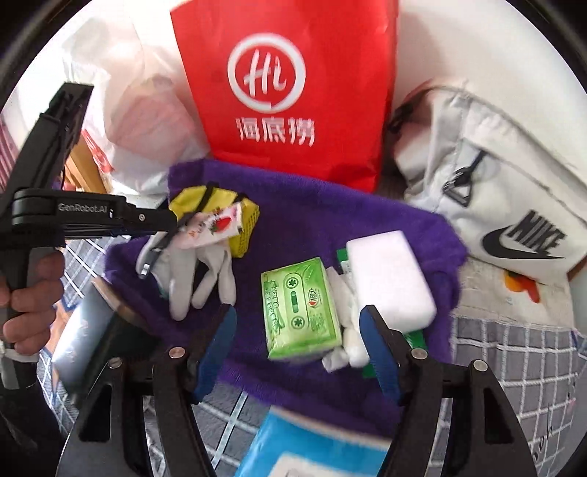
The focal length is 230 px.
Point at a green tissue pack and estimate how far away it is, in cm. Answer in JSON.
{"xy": [301, 308], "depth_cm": 16.2}
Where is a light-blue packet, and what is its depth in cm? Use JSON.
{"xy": [323, 440], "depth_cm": 8.9}
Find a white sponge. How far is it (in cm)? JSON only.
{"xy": [389, 275], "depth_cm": 15.4}
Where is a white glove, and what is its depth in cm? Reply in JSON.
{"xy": [180, 281], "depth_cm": 17.7}
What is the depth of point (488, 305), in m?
0.177
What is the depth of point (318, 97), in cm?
17.2
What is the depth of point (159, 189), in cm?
29.0
